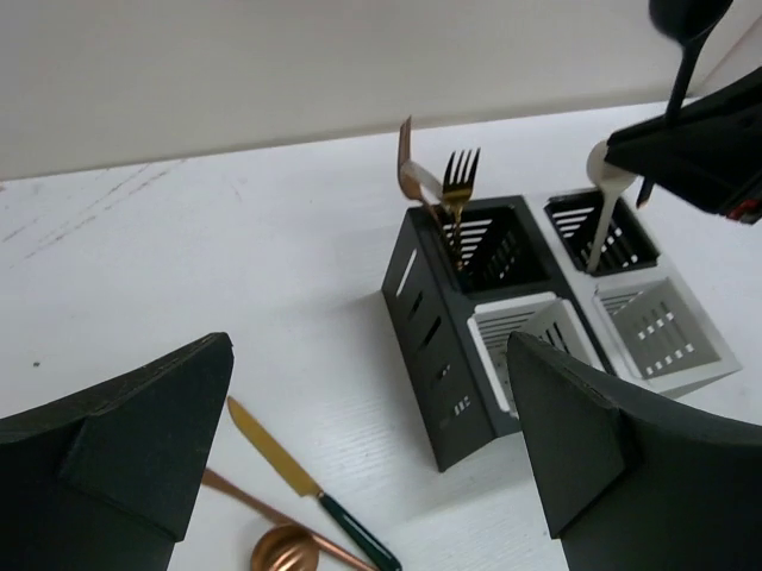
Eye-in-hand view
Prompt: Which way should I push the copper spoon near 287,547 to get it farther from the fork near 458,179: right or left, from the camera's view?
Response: left

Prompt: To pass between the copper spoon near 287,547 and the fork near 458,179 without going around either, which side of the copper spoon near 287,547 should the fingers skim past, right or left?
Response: right

